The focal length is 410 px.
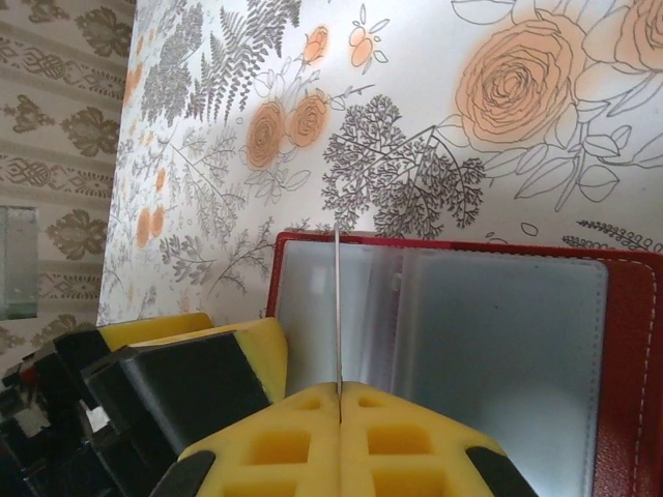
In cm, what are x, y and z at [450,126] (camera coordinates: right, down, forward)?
(4.0, -4.2, 14.1)

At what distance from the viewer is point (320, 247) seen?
17.5cm

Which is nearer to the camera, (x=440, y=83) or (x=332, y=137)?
(x=440, y=83)

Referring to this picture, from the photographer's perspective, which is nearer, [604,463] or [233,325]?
[604,463]

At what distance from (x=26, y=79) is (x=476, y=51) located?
0.58 metres

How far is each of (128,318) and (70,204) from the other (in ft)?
0.79

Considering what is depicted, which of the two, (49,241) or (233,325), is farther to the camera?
(49,241)

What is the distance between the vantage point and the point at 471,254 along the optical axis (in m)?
0.12

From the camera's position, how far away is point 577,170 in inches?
4.27

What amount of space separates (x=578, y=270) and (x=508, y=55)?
0.07 m

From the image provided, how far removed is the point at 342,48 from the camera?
19.0 centimetres

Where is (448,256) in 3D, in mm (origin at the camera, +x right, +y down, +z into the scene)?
(36, 3, 130)

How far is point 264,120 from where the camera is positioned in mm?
236

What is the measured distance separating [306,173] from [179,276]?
16.1cm

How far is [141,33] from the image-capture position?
0.48m

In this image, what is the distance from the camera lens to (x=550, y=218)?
113 millimetres

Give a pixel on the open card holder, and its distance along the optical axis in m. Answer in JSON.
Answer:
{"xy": [627, 362], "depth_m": 0.090}

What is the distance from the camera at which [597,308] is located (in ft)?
0.31
